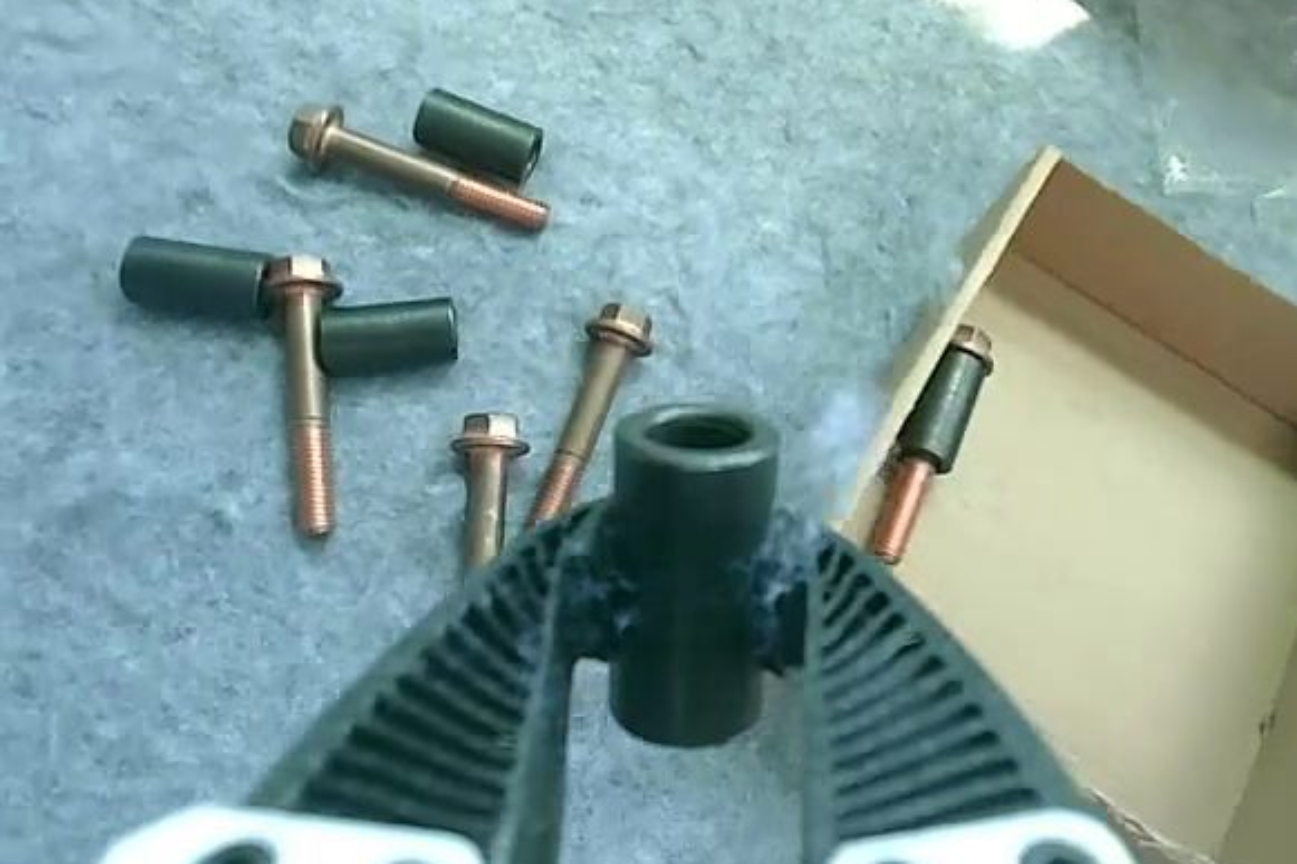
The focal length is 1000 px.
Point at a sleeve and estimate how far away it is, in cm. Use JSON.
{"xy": [695, 478], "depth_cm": 10.3}
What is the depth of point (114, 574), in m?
0.245
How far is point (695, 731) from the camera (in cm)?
11.1
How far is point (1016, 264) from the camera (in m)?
0.333
